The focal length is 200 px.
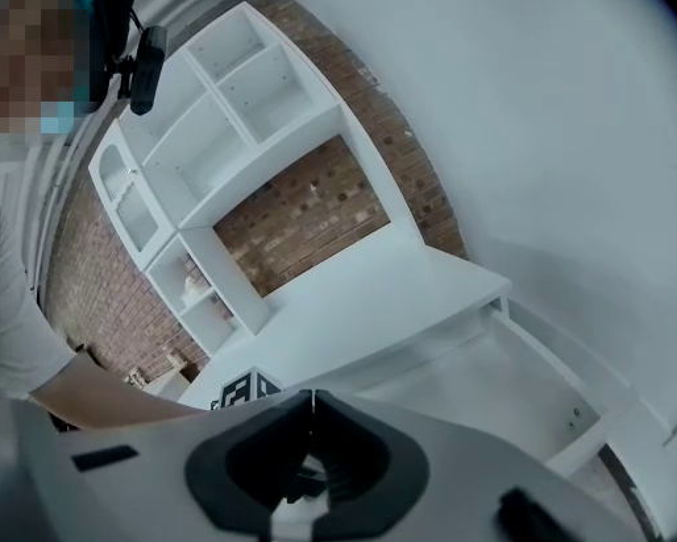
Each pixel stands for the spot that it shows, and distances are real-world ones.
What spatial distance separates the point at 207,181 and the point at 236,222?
241 mm

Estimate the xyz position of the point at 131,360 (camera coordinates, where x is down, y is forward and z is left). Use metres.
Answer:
(0.796, 1.136, 1.899)

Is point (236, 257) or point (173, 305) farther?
point (236, 257)

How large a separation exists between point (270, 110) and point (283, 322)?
34.92 inches

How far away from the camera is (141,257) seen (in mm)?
603

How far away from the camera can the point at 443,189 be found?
88.9cm

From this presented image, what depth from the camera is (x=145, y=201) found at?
1.785ft

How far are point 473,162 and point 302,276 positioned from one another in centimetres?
80.6

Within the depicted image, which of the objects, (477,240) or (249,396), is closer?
(249,396)

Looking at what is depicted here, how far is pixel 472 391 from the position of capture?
0.272m

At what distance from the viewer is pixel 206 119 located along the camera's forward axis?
583 millimetres

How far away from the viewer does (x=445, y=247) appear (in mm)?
970

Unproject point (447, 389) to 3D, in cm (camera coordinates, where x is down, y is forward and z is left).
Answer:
(20.4, 30.1, -19.9)

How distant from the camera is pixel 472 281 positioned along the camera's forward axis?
340mm

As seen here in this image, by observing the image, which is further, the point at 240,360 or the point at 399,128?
the point at 399,128

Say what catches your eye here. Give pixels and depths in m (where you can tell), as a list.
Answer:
- brick wall (298, 222): 0.920 m
- drawer (507, 380)

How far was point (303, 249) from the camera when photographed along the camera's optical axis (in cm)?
95.4

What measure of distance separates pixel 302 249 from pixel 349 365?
28.10 inches
